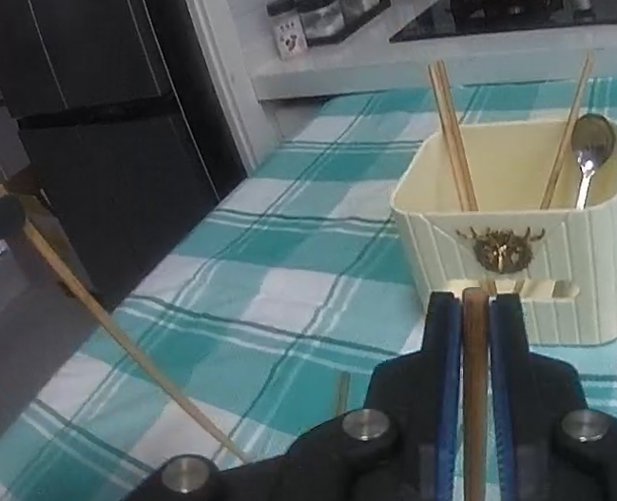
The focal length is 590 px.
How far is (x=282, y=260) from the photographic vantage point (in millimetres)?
616

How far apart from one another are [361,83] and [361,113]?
0.077 metres

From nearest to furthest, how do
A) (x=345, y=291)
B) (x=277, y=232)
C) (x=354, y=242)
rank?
(x=345, y=291) → (x=354, y=242) → (x=277, y=232)

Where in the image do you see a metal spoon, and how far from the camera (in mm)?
(591, 148), 398 mm

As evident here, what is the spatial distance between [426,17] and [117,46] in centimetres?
62.7

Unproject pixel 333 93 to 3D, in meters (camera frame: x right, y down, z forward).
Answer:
(0.037, -0.260, 0.955)

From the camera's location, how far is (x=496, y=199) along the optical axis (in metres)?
0.478

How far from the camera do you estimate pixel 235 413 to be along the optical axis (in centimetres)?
46.1

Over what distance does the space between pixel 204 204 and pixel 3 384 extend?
151.9 cm

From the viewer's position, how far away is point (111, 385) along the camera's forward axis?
21.24 inches

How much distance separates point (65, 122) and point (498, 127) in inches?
50.22

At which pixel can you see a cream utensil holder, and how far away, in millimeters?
(577, 258), 339 millimeters

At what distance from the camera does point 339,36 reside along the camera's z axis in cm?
105.1

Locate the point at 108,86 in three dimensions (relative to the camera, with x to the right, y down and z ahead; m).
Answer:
(-0.455, -0.334, 1.205)

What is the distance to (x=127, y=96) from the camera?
1.183 metres

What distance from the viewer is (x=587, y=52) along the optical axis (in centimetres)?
67.8

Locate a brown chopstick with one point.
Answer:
(474, 448)

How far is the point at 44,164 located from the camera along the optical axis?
1615 millimetres

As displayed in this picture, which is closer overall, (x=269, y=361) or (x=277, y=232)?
(x=269, y=361)

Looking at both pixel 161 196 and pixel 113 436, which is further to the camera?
pixel 161 196
